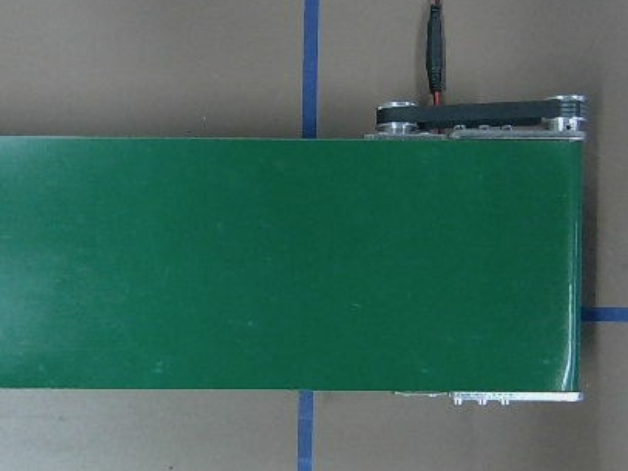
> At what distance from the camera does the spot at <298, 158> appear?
Around 16.6 in.
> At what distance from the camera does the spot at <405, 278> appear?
Around 16.7 in.
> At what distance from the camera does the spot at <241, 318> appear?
Around 16.4 in.
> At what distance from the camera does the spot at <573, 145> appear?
Around 17.1 in.
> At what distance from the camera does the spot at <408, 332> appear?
Around 16.6 in.
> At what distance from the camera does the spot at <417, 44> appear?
Around 19.5 in.
